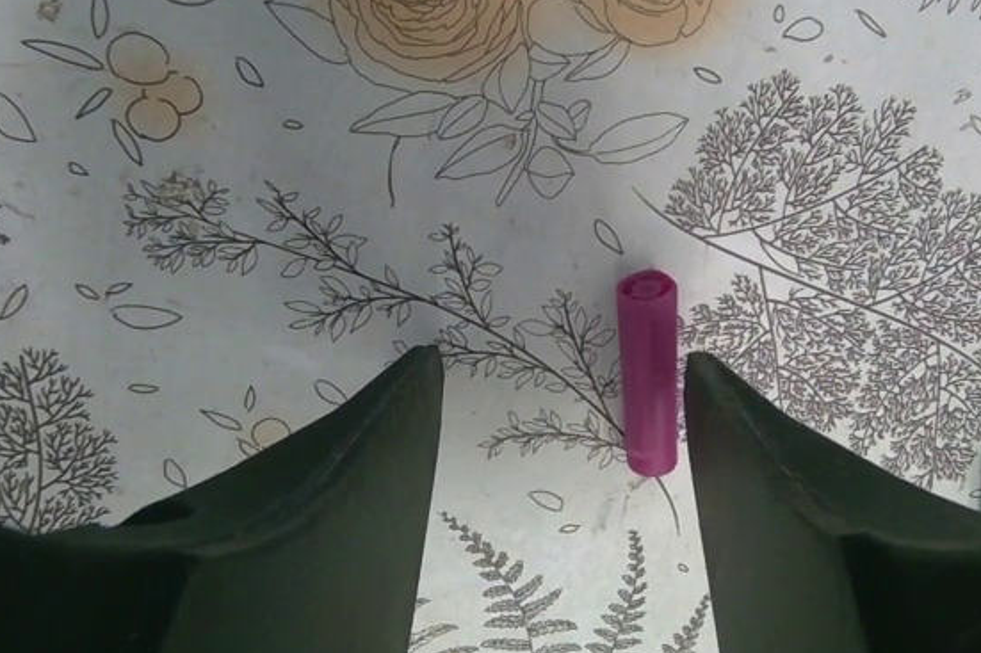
The magenta cap located at (645, 290) — depth in cm?
Answer:
Approx. 15.4 cm.
Do you need to move left to be aligned with the magenta cap located at (645, 290)? Reply YES or NO.
Answer:
NO.
